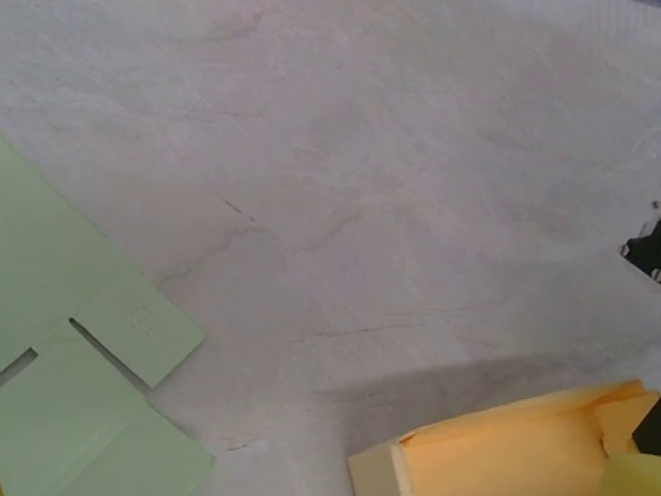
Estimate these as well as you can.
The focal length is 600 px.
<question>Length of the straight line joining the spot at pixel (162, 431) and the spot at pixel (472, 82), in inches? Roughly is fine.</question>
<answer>12in</answer>
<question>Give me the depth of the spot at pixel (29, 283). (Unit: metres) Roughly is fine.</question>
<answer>0.24m</answer>
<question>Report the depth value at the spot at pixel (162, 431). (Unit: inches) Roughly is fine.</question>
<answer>9in</answer>
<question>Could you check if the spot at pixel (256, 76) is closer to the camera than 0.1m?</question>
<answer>no</answer>
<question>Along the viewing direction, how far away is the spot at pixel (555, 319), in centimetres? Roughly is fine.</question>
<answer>34cm</answer>
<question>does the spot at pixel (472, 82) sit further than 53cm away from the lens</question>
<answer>no</answer>
